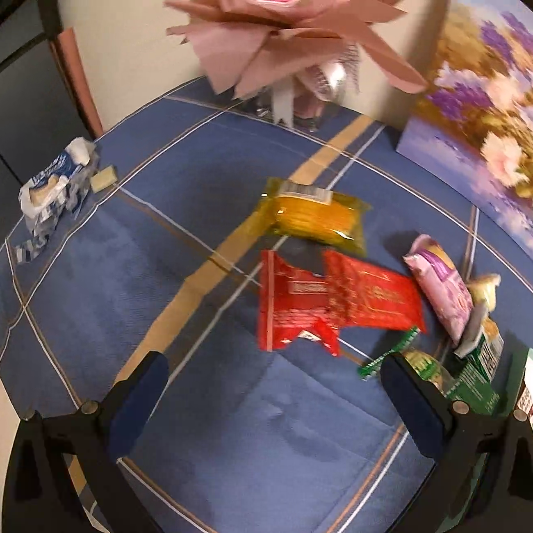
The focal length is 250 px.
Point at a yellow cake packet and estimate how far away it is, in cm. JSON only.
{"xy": [306, 211], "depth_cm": 21.7}
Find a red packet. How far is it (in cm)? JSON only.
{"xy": [368, 294], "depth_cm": 18.0}
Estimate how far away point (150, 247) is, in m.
0.243
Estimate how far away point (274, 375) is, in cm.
19.4
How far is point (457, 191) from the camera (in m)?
0.291
